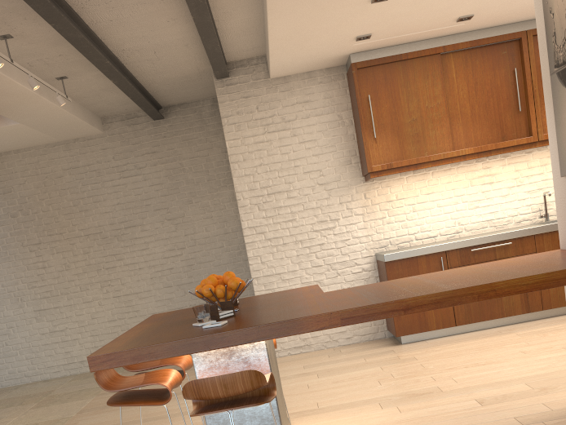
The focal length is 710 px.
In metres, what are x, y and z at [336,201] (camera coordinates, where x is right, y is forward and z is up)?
(0.55, 7.58, 0.11)

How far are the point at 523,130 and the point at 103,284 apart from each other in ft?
17.2

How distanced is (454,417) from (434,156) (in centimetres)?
344

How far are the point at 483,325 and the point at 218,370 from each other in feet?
14.1

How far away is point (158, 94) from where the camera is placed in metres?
8.45

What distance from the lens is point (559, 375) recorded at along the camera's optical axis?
476 centimetres

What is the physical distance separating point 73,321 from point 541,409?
258 inches

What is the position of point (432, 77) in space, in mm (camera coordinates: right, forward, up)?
(1425, 7196, 1249)

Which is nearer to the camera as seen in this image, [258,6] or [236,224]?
[258,6]

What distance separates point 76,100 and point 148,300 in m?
2.54

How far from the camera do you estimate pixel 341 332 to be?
754cm

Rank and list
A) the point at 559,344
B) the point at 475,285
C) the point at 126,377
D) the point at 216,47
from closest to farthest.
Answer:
1. the point at 475,285
2. the point at 126,377
3. the point at 559,344
4. the point at 216,47

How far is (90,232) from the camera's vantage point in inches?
358

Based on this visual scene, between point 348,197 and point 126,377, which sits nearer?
point 126,377

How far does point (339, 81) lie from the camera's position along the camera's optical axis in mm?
7615

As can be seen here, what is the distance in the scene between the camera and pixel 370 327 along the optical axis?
7540 millimetres

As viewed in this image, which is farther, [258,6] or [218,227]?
[218,227]

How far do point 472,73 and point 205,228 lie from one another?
145 inches

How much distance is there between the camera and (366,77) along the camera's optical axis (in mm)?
7191

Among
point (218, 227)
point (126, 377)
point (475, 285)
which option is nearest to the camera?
point (475, 285)

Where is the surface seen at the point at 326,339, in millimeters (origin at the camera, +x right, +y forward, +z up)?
(468, 7535, -1345)

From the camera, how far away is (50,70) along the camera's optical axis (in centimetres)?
672

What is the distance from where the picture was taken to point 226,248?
9.11 meters
